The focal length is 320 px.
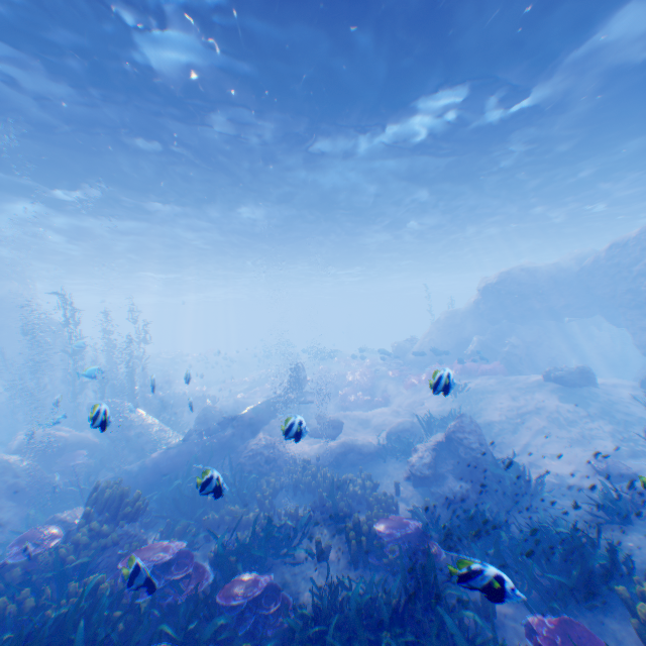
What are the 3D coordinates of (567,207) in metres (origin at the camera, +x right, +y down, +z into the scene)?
(16.97, -8.01, 22.39)

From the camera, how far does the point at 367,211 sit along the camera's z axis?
20.7 metres

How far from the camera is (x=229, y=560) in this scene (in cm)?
688

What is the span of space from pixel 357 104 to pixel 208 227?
14355mm

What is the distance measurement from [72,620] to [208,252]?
2687cm

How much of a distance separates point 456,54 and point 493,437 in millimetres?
13015

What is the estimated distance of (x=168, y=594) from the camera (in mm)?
5898

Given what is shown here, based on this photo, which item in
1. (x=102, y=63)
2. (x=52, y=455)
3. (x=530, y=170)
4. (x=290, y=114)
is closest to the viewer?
(x=102, y=63)

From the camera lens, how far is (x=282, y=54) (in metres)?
8.52

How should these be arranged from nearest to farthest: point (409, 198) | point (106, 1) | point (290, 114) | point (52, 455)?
point (106, 1), point (290, 114), point (52, 455), point (409, 198)

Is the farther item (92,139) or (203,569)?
(92,139)

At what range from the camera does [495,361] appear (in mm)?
19688

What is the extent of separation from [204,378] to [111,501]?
32.3 metres

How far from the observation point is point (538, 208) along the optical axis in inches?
874

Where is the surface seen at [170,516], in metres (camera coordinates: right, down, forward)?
(-4.35, 5.50, 9.19)

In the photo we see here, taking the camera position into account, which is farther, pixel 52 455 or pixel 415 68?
pixel 52 455

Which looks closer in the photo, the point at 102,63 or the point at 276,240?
the point at 102,63

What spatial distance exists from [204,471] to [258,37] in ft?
32.1

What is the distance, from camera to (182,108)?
10312 millimetres

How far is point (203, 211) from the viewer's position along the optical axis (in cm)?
1897

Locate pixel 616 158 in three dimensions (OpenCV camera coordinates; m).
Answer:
(14.21, -7.95, 15.65)

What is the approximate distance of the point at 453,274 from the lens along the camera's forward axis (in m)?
51.4

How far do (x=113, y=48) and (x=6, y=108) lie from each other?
4762mm
